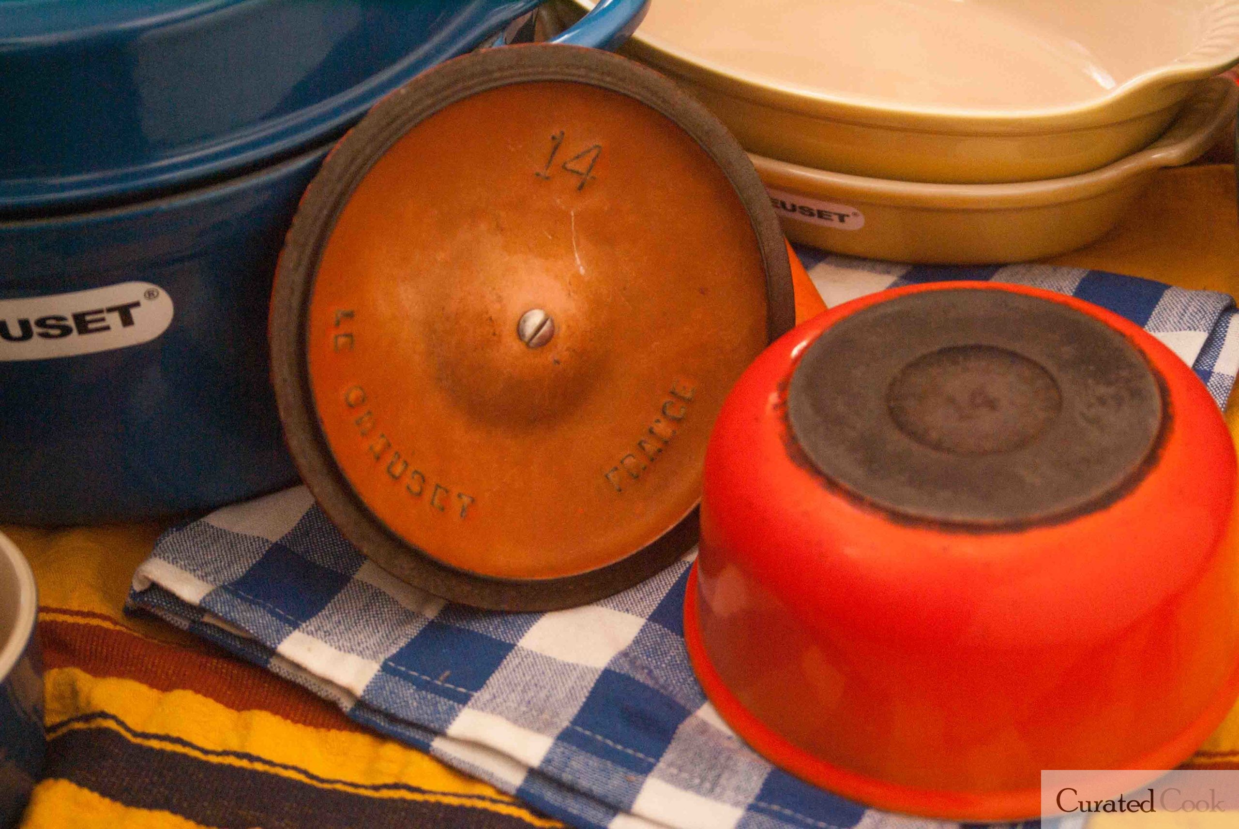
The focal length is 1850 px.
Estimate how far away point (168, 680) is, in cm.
48.3
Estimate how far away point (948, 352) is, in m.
0.446
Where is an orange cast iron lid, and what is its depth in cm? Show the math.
Pixel: (524, 323)
Endpoints: (435, 590), (609, 56)
Size in the image = sqrt((609 - 435)**2 + (590 - 56)**2) = 562 px
Real size ~ 14.7 cm
Depth = focal length * real size / size in the image = 1850 * 14.7 / 562 = 48.4 cm
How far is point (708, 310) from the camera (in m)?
0.499
